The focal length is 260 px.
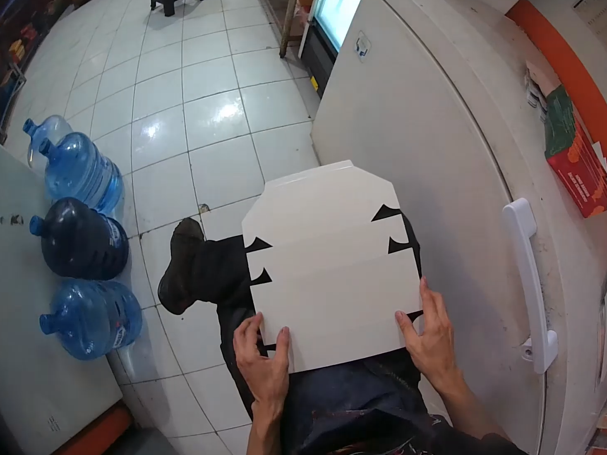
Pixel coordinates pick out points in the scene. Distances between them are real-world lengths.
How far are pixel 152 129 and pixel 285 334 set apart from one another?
1.147 meters

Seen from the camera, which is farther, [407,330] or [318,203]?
[318,203]

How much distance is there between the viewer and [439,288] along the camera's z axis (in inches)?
19.76

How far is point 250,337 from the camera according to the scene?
14.34 inches

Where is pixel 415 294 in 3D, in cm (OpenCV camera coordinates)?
(18.3, 11.3, 38.3)

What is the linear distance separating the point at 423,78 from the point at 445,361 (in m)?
0.486

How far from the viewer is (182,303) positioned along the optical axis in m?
0.469

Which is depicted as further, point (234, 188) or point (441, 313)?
point (234, 188)

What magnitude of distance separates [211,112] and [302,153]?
0.493m

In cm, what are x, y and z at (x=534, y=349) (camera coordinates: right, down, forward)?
(34.2, 19.2, 22.8)

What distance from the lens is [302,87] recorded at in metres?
1.152

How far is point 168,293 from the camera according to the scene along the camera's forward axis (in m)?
0.460

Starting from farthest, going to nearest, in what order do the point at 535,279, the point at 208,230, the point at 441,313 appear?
the point at 208,230 → the point at 441,313 → the point at 535,279

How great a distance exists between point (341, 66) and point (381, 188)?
0.461 m

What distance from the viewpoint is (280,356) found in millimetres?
356

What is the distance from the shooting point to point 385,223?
40.4 centimetres

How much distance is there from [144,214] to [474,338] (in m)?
1.216

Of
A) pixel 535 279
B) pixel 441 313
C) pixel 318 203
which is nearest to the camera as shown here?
pixel 535 279

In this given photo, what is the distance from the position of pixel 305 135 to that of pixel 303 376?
989 millimetres

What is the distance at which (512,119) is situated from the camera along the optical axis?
257 mm

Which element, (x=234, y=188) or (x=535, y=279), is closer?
(x=535, y=279)

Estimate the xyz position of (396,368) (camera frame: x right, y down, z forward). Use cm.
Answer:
(16.1, 25.6, 38.4)

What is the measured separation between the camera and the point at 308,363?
1.291 feet
